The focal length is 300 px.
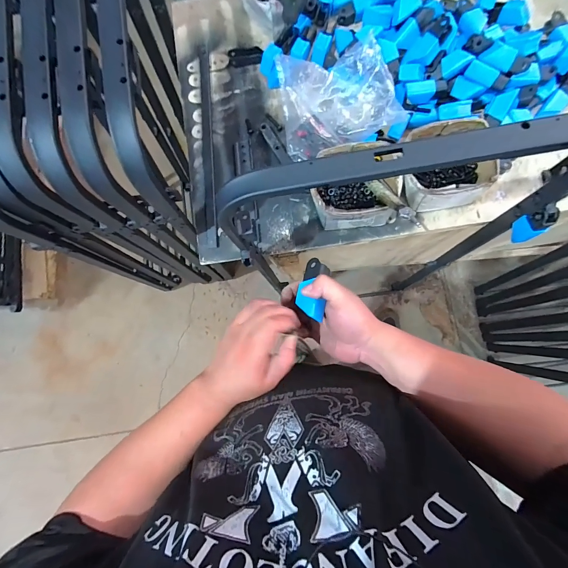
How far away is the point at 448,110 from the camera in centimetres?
61.1

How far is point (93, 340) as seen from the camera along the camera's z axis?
1548 mm

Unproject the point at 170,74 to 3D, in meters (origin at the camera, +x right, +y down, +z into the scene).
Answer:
(-0.310, -0.571, 0.822)

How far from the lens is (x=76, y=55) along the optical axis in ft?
1.216

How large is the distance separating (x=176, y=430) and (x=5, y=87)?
47.6cm

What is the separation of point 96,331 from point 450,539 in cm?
173.7

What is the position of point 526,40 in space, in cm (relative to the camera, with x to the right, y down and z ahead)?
(47.2, -47.4, 58.7)

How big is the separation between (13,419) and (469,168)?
2214 millimetres

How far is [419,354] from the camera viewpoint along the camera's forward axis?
348 mm

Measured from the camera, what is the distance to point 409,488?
221 millimetres

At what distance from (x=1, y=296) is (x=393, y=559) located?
1740mm

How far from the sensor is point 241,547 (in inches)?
8.19

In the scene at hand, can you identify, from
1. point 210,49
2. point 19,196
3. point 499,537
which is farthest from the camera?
point 210,49

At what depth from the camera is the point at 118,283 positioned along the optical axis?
5.062ft

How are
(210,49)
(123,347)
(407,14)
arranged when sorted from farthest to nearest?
1. (123,347)
2. (210,49)
3. (407,14)

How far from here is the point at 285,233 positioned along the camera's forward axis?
0.647 m

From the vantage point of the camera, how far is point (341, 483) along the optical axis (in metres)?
0.229

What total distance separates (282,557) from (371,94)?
2.231 ft

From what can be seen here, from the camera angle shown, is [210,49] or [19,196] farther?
[210,49]

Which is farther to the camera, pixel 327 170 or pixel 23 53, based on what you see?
pixel 23 53

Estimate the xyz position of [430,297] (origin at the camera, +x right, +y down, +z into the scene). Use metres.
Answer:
(0.673, 0.061, 1.387)

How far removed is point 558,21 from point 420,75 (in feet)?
1.172

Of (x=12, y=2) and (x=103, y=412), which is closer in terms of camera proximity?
(x=12, y=2)
